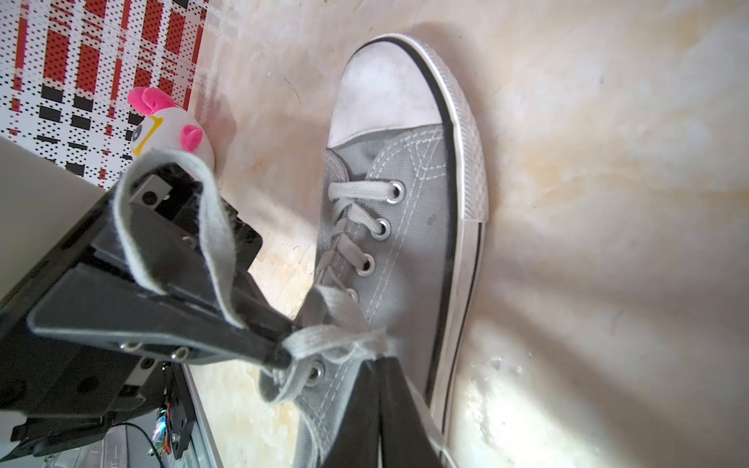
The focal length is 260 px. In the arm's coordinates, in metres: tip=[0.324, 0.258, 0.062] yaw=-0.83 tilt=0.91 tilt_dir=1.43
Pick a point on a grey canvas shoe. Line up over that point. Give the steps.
Grey canvas shoe: at (404, 200)
Spot straight below the gripper: (443, 352)
Gap right in the image ≈ 0.005 m (measured in the arm's xy plane; from this camera angle, the point appears left of the landing spot)
Gap up in the image ≈ 0.065 m
Image right, in the arm's axes = (cos(yaw), sin(yaw)) = (cos(-0.83), sin(-0.83)) = (0.675, -0.738)
Image up, in the arm's axes = (-sin(yaw), cos(yaw)) = (0.738, 0.675)
Move = gap right × image right + gap up × image up = 0.005 × (0.675, -0.738) + 0.065 × (0.738, 0.675) = (0.051, 0.040) m
Goal = tip + move = (0.324, 0.258) + (0.051, 0.040) = (0.375, 0.298) m
Distance to move = √(0.051² + 0.040²) = 0.065 m
Lined up already (within 0.02 m)? 0.065 ≥ 0.02, so no
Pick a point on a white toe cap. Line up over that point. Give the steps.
White toe cap: at (386, 100)
Spot straight below the gripper: (443, 352)
Gap right in the image ≈ 0.000 m
Gap up in the image ≈ 0.108 m
Image right, in the arm's axes = (cos(yaw), sin(yaw)) = (cos(-0.83), sin(-0.83)) = (0.675, -0.738)
Image up, in the arm's axes = (-sin(yaw), cos(yaw)) = (0.738, 0.675)
Move = gap right × image right + gap up × image up = 0.000 × (0.675, -0.738) + 0.108 × (0.738, 0.675) = (0.080, 0.073) m
Goal = tip + move = (0.324, 0.258) + (0.080, 0.073) = (0.404, 0.331) m
Distance to move = √(0.080² + 0.073²) = 0.108 m
Lined up already (within 0.02 m)? 0.108 ≥ 0.02, so no
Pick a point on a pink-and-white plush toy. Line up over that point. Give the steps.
Pink-and-white plush toy: at (167, 129)
Spot straight below the gripper: (443, 352)
Gap right in the image ≈ -0.319 m
Gap up in the image ≈ 0.204 m
Image right, in the arm's axes = (cos(yaw), sin(yaw)) = (cos(-0.83), sin(-0.83)) = (0.675, -0.738)
Image up, in the arm's axes = (-sin(yaw), cos(yaw)) = (0.738, 0.675)
Move = gap right × image right + gap up × image up = -0.319 × (0.675, -0.738) + 0.204 × (0.738, 0.675) = (-0.065, 0.373) m
Goal = tip + move = (0.324, 0.258) + (-0.065, 0.373) = (0.259, 0.631) m
Distance to move = √((-0.065)² + 0.373²) = 0.379 m
Lined up already (within 0.02 m)? 0.379 ≥ 0.02, so no
